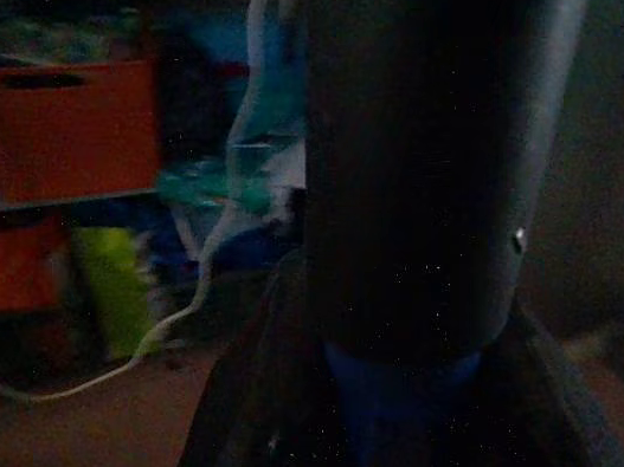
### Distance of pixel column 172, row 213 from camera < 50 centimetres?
no

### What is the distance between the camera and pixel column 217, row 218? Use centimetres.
85 centimetres

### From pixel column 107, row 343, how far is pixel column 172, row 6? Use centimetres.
66 centimetres

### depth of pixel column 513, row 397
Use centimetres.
6 centimetres

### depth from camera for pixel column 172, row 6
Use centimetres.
89 centimetres

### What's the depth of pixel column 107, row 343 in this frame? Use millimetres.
985 millimetres

